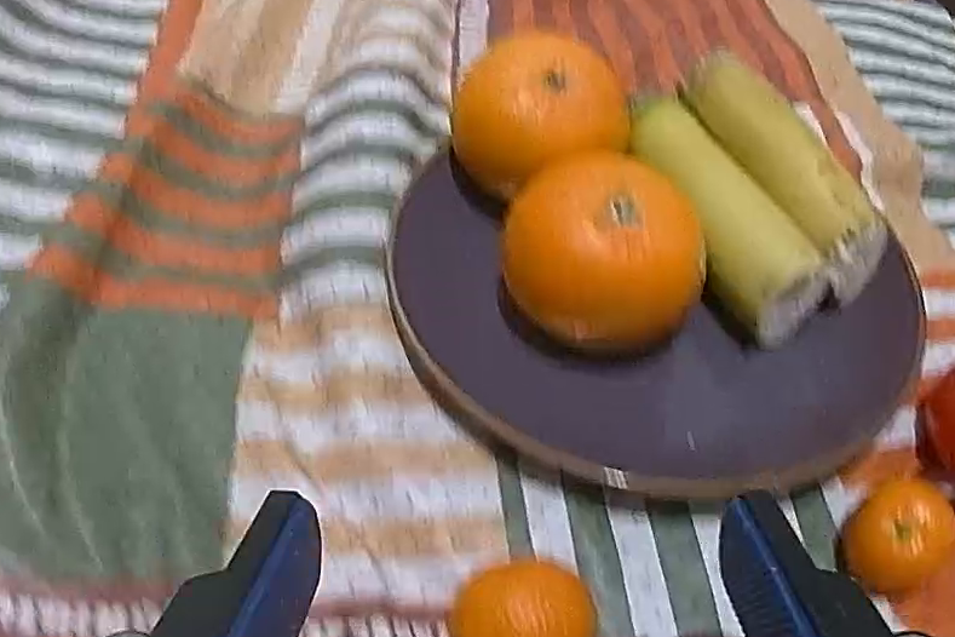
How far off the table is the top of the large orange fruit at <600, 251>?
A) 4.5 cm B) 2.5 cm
A) 4.5 cm
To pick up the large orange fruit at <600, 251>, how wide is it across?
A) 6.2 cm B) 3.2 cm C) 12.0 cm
A) 6.2 cm
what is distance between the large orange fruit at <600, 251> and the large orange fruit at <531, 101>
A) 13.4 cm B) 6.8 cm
B) 6.8 cm
